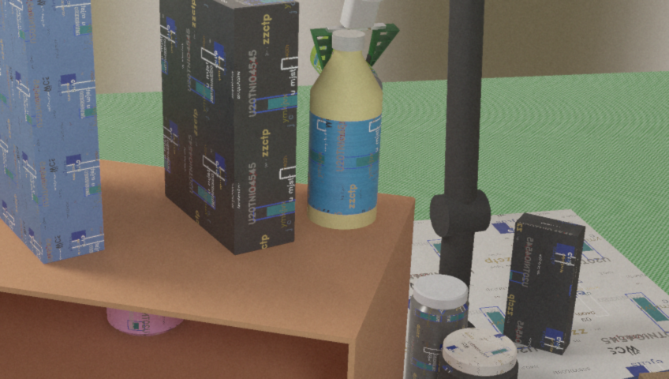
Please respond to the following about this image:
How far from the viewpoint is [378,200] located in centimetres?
106.0

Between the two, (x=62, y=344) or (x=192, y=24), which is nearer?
(x=192, y=24)

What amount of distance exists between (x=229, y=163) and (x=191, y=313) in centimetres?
14.4

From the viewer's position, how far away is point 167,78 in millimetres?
993

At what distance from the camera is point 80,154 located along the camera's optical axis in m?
0.889

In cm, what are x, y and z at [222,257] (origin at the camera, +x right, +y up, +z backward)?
(-9.9, -6.0, -93.0)

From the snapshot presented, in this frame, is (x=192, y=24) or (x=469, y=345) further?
(x=469, y=345)

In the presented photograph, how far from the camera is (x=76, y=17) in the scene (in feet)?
2.777

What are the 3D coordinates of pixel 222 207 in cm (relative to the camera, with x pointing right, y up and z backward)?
(-10.1, -1.6, -93.7)

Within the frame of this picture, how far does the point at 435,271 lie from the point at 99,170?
0.744 m

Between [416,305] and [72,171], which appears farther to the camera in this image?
[416,305]

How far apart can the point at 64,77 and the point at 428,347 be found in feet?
1.813

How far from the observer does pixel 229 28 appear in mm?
861

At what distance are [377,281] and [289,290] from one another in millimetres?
78

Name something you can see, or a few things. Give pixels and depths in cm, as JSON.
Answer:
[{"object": "jar", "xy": [477, 355], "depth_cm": 112.9}]

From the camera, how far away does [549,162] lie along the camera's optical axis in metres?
4.622

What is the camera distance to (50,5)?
831 mm

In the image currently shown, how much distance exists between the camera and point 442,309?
3.900ft
